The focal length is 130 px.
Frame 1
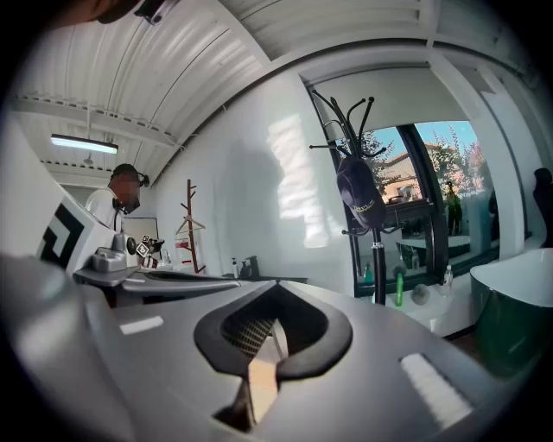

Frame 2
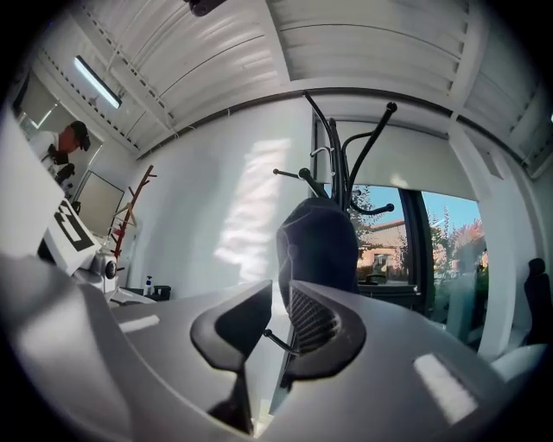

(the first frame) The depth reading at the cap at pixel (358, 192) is 0.388 m.
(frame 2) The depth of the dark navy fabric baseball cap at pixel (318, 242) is 0.152 m.
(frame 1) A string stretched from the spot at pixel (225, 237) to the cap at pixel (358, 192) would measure 1.124 m.
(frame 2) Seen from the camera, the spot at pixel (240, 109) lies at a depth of 1.192 m.
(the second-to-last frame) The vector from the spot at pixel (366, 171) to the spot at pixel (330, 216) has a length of 0.405 m.
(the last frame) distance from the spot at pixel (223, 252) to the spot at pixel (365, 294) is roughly 0.779 m
